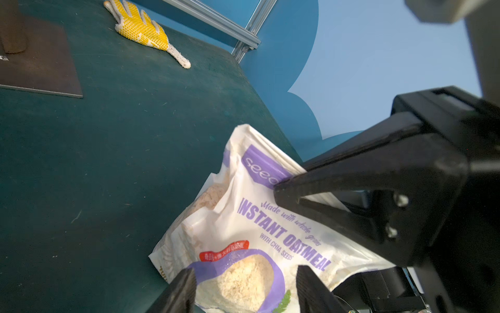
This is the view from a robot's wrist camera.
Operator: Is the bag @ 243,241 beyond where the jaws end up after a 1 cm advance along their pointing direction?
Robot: yes
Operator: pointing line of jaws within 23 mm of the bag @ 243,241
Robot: yes
